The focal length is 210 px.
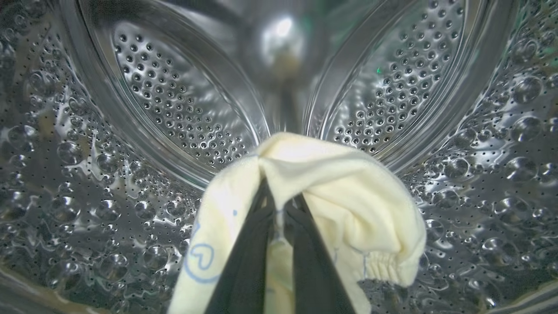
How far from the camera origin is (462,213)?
22.1 cm

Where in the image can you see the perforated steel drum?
[174,109]

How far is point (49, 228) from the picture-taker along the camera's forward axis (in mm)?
179

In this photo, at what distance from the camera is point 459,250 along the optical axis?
0.679 feet

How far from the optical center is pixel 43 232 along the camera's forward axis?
0.572 ft

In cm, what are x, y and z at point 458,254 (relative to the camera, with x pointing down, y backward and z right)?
(10.1, -20.6, 17.6)

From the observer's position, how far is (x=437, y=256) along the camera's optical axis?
216mm

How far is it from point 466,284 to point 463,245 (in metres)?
0.036

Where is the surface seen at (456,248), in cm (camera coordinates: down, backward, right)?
(9.7, -20.9, 17.7)

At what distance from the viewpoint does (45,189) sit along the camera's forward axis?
187mm

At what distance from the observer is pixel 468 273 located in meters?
0.192

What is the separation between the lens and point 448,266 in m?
0.205
